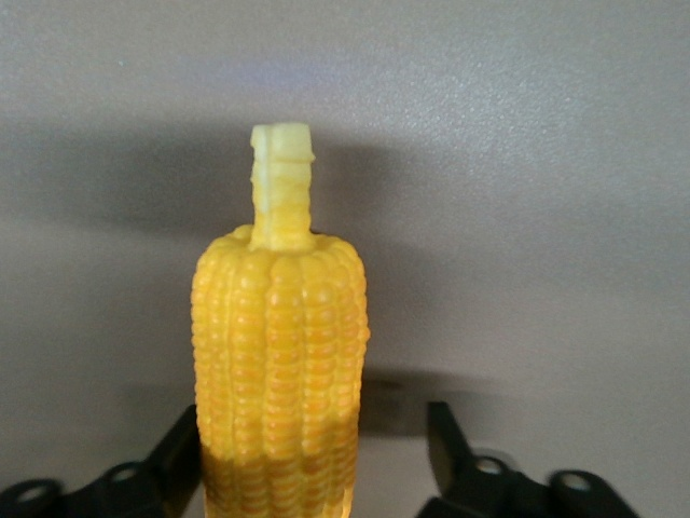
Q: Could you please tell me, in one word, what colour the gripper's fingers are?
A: Black
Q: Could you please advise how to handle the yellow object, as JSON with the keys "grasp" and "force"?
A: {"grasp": "close both fingers around the wide, bumpy body", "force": "gentle but firm"}
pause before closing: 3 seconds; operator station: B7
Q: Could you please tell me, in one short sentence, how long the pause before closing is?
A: The pause before closing is 3 seconds.
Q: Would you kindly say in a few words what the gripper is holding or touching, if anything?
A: No clear grip; corn between open fingers
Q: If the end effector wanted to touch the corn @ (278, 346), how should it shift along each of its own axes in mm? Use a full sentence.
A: The move that takes the tool tip to the corn @ (278, 346), in its own frame, is 6 millimeters left, 46 millimeters up and 58 millimeters back.
